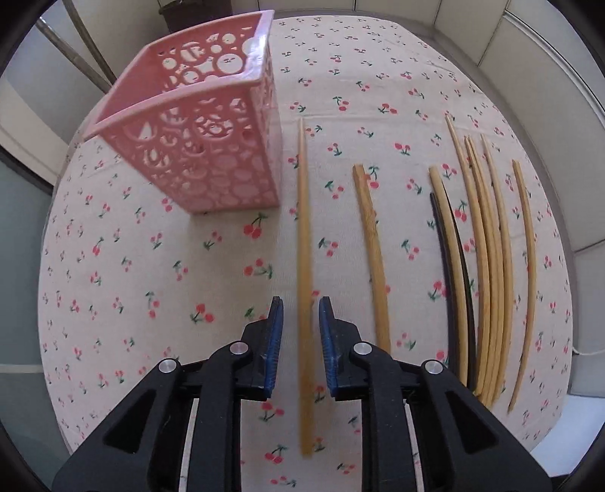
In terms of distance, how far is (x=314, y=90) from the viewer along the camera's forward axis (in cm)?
16.8

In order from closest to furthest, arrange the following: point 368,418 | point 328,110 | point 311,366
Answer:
point 368,418, point 311,366, point 328,110

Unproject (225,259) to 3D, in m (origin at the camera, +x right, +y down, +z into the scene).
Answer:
(-0.046, 0.008, 0.134)

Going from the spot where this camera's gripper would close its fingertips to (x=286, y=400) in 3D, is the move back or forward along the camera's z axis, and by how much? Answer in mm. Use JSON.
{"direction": "back", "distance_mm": 21}

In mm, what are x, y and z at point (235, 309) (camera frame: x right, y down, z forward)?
(-38, 36, 126)

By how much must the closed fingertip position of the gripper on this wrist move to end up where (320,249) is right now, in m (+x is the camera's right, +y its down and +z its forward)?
(0.010, -0.034, 0.002)

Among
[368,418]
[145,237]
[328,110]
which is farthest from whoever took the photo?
[328,110]

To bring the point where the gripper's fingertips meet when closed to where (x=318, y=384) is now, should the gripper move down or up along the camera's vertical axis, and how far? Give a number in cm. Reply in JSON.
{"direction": "down", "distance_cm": 4.1}

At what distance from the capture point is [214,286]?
13.0 cm

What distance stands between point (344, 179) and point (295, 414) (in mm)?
146

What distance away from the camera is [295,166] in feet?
0.48

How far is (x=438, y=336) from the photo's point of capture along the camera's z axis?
0.377 feet

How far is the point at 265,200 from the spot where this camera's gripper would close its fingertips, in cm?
6.5

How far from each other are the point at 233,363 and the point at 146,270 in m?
0.11

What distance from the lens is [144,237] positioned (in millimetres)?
140

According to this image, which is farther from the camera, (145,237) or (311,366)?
(145,237)

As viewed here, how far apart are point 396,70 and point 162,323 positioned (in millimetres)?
304

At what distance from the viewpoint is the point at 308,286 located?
0.13m

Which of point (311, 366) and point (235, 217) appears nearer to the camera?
point (311, 366)

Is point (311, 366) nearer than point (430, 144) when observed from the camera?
Yes

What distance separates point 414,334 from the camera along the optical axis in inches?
4.58

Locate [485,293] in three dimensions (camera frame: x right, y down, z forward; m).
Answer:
(0.121, 0.031, 0.116)

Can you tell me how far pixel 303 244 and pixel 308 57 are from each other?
0.663ft

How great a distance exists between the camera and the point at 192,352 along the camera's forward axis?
0.12 m

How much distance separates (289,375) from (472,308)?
0.393ft

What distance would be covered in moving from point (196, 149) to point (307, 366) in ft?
0.40

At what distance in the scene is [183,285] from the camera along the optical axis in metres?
0.13
